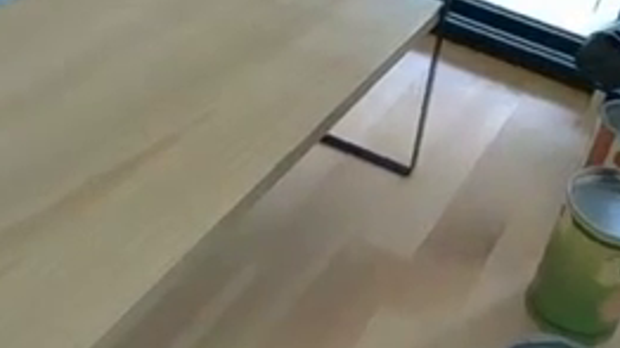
<question>What's the distance to point <13, 301> from the camera position? [cm] A rough figure will do.</question>
<answer>29</answer>
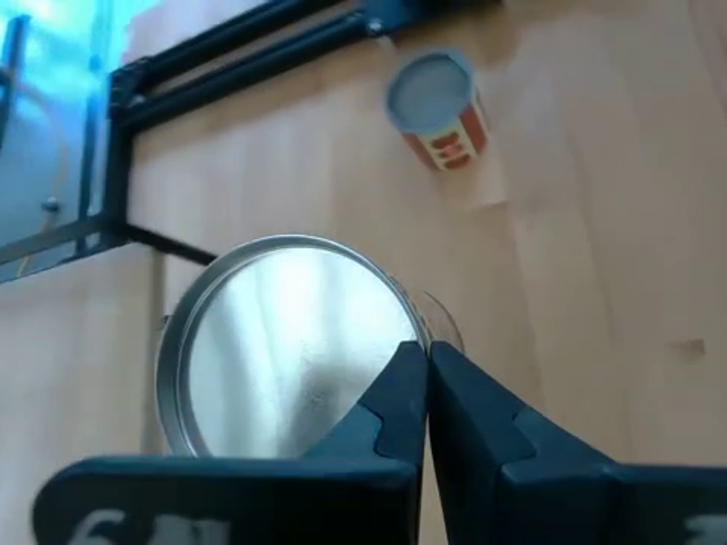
<question>What's the distance to point <309, 170> from the camera position? [cm] A rough figure will do.</question>
<answer>44</answer>
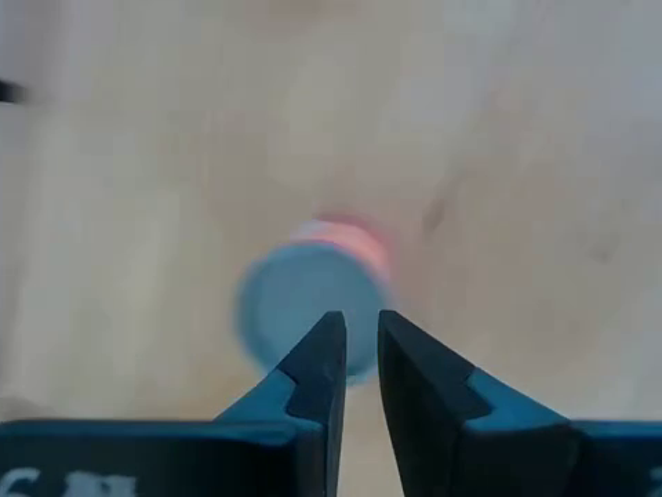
<question>What's the distance to point <168, 390> from the camera position? [cm] A rough figure will do.</question>
<answer>29</answer>
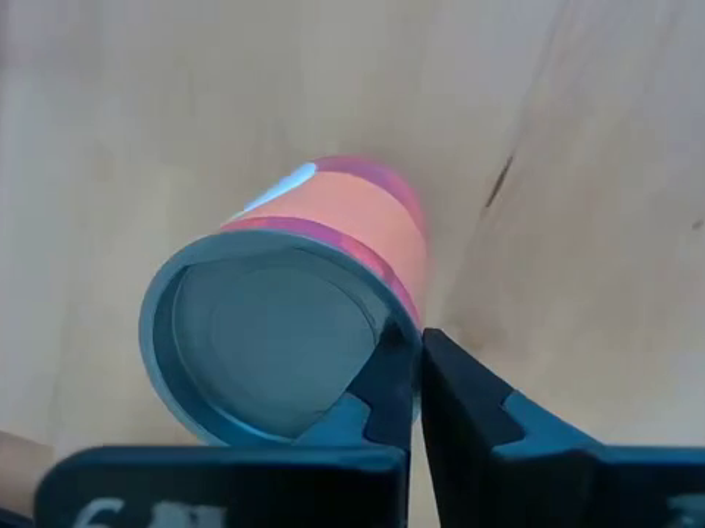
<question>What's the distance to point <316, 292> from the camera position? [cm] A rough figure will do.</question>
<answer>11</answer>
